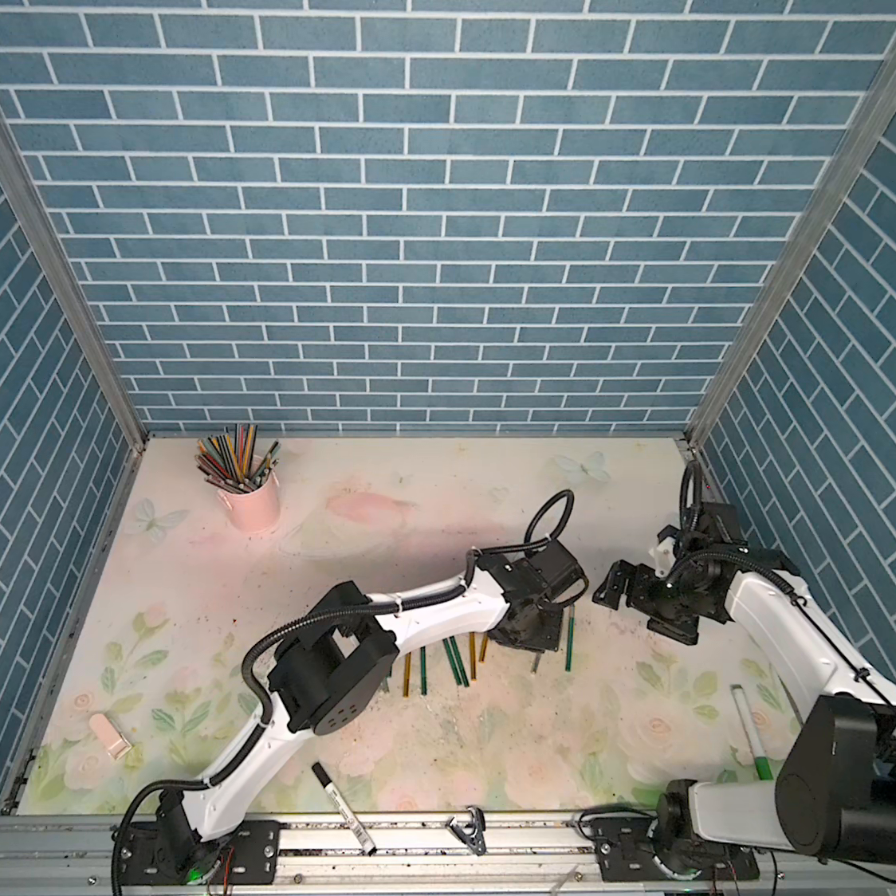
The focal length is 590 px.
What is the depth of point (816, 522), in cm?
92.6
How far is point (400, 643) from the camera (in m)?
0.56
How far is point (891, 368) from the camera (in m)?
0.79
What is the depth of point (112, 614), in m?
0.98
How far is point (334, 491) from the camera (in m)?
1.15
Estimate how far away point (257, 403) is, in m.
1.21
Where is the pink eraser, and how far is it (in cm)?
(114, 742), 81.5 cm
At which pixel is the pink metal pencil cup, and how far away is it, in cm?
(257, 510), 102.4 cm
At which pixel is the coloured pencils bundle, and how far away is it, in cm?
(227, 457), 100.0 cm
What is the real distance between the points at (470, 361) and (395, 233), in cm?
29.2
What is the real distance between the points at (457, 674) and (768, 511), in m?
0.64
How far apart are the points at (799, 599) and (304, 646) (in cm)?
46.9
